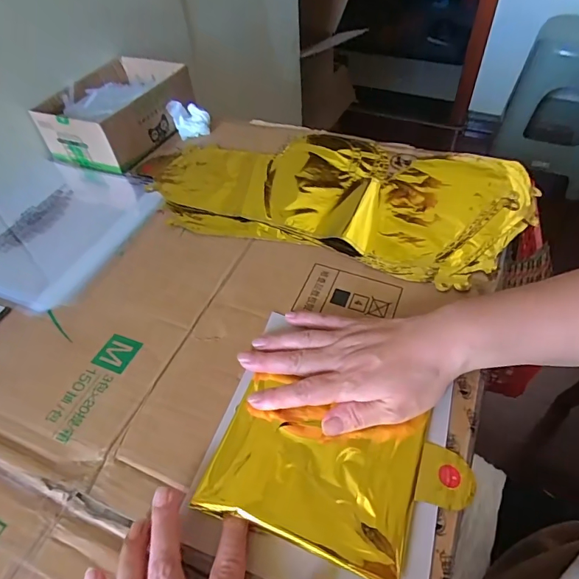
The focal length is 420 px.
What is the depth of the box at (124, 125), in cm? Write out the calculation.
Endpoints: (51, 155), (189, 73)
Actual size ≈ 22.4 cm
Size in pixels = √((189 - 51)² + (155 - 73)²) = 161 px
Depth = focal length × actual size / size in pixels = 420 × 22.4 / 161 = 58.4 cm
